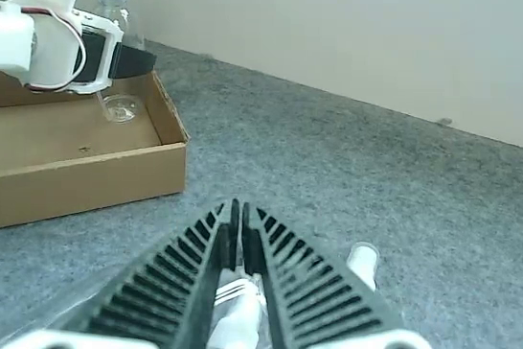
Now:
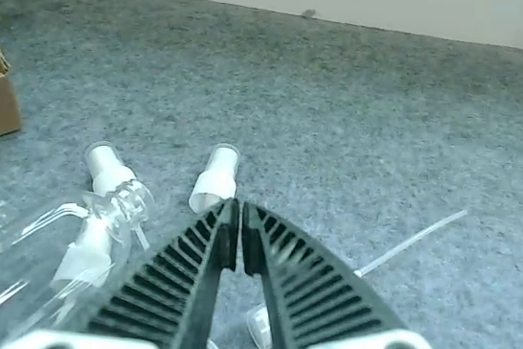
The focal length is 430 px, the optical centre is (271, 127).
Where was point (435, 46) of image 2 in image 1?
out of view
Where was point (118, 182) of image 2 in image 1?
hidden
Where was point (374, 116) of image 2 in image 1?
[516, 240]
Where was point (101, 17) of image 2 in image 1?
[253, 102]
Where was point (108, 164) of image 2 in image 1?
hidden
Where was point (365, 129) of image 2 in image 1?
[507, 254]
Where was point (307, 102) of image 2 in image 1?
[444, 213]
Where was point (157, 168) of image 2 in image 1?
hidden
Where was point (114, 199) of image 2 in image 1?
hidden
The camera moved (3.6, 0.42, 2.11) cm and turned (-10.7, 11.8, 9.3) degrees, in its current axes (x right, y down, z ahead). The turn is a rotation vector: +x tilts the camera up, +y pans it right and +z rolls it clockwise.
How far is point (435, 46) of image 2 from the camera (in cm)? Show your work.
Same point in image 1: out of view, so can't triangulate
Depth by eye ≈ 41.4 cm
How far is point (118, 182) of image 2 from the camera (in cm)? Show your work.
Same point in image 1: hidden, so can't triangulate
Depth by eye ≈ 22.4 cm
